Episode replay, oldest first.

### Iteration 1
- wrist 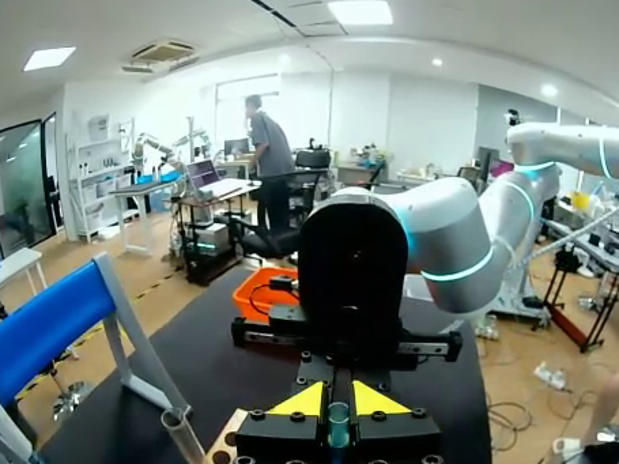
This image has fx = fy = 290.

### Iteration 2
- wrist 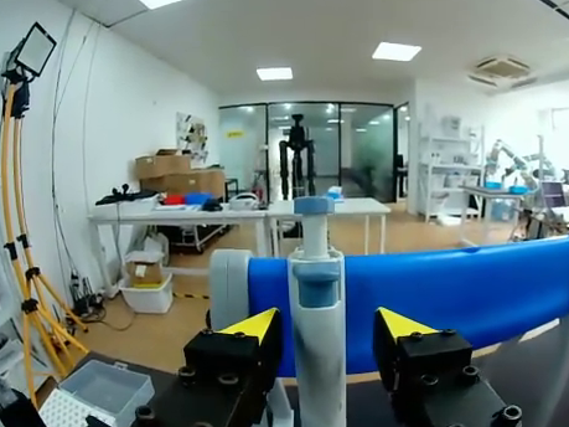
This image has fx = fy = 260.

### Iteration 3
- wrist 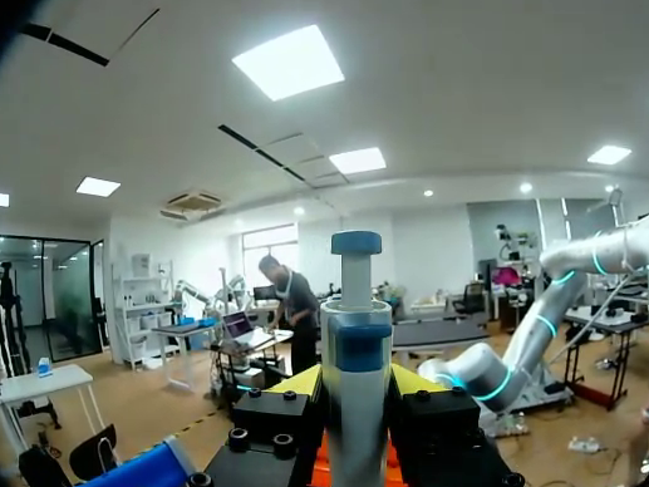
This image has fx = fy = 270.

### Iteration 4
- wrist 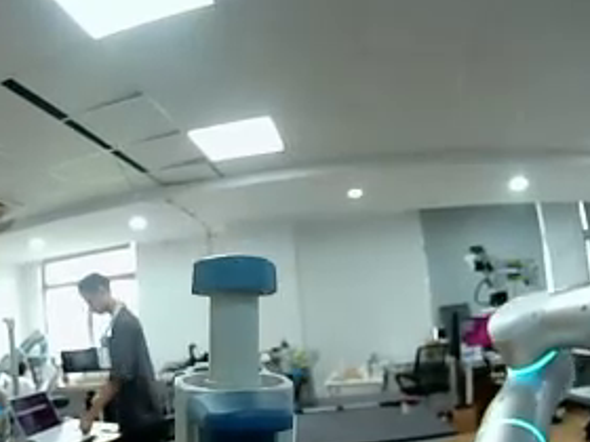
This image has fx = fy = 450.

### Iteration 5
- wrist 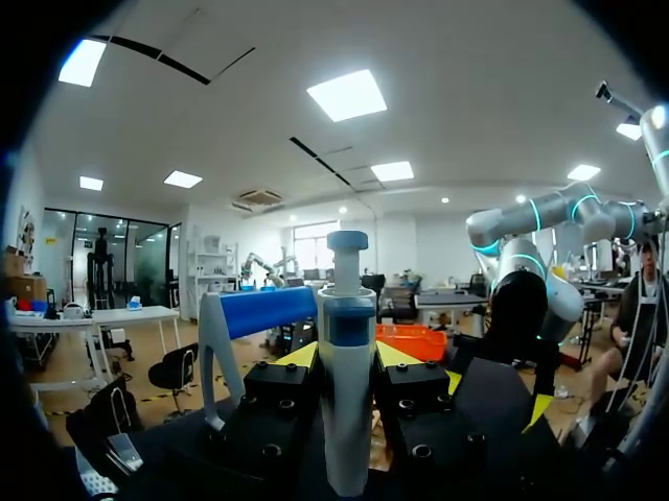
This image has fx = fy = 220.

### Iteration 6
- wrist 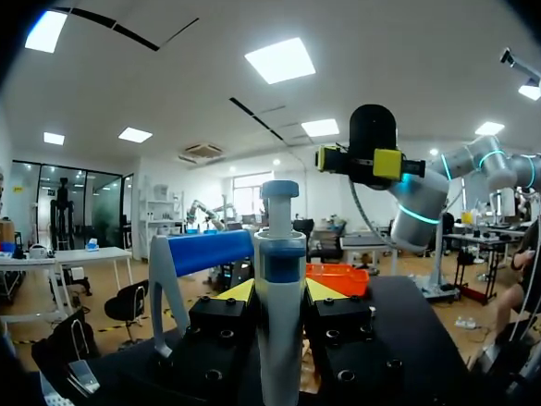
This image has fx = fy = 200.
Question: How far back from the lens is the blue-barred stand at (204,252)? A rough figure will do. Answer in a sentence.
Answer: The camera depth at the blue-barred stand at (204,252) is 0.4 m.

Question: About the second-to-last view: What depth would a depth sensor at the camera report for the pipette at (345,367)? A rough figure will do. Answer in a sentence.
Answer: The depth of the pipette at (345,367) is 0.1 m.

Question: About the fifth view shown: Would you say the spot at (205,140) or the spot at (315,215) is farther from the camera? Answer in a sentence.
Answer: Between the spot at (205,140) and the spot at (315,215), the object deeper in the scene is the spot at (315,215).

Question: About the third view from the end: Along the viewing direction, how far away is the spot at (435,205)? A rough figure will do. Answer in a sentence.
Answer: The camera depth at the spot at (435,205) is 5.3 m.

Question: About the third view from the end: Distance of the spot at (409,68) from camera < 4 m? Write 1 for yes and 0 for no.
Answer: 1

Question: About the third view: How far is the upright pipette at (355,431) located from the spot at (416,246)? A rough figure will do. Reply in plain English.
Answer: Straight-line distance, the upright pipette at (355,431) to the spot at (416,246): 5.2 m.

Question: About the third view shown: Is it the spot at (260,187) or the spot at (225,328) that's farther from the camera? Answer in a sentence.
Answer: In terms of distance to the camera, between the spot at (260,187) and the spot at (225,328) the larger belongs to the spot at (260,187).

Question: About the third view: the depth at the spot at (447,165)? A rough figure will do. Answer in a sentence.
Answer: The camera depth at the spot at (447,165) is 3.3 m.

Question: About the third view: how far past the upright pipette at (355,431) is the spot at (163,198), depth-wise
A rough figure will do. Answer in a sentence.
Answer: The difference in camera distance, the spot at (163,198) minus the upright pipette at (355,431), is 3.5 m.

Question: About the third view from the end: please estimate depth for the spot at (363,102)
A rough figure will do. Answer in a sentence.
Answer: Seen from the camera, the spot at (363,102) lies at a depth of 3.0 m.

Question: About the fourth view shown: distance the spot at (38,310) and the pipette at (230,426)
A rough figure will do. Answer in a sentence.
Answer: Measured in 3D, the distance from the spot at (38,310) to the pipette at (230,426) is 6.6 m.

